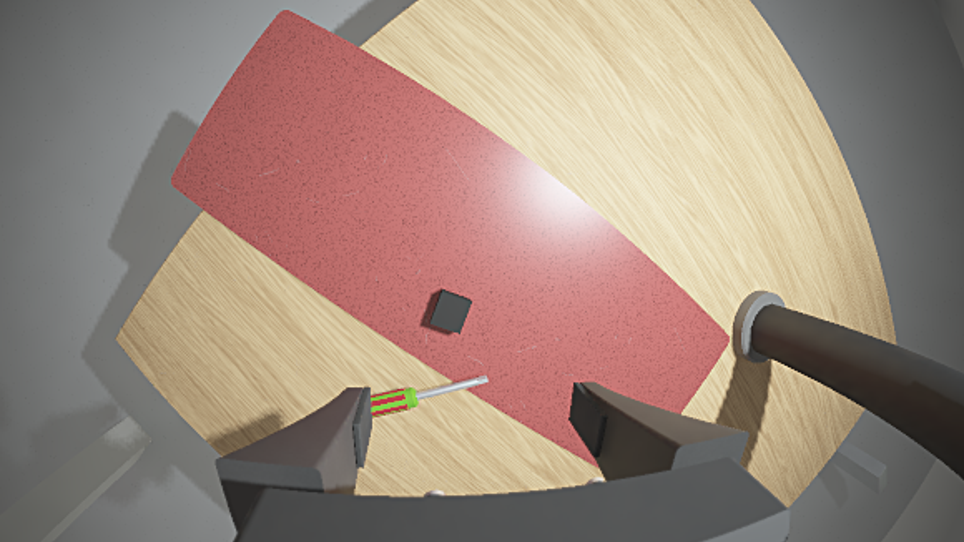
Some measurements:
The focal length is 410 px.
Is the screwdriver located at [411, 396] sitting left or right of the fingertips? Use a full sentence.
The side of the gripper that the screwdriver located at [411, 396] is on is the left.
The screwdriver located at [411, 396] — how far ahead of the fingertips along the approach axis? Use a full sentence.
Moving straight along its axis, the tool tip reaches the level of the screwdriver located at [411, 396] after 22.1 centimeters.
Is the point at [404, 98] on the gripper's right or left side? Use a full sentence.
From the hand's current position, the point at [404, 98] is to the left.
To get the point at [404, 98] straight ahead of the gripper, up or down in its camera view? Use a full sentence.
Aiming the end effector at the point at [404, 98] requires, in the camera image, a move up.
